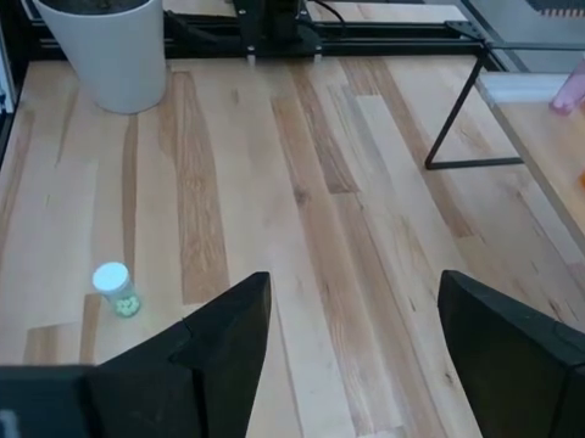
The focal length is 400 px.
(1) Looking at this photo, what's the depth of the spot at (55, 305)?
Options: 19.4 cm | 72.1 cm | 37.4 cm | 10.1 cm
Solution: 37.4 cm
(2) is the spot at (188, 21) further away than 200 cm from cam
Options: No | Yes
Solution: No
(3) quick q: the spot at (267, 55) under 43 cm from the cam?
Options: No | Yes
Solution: No
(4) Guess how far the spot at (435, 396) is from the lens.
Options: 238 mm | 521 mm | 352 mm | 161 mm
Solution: 352 mm
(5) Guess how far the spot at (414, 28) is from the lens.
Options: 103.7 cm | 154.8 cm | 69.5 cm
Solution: 69.5 cm
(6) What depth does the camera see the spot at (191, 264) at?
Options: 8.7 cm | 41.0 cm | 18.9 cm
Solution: 41.0 cm
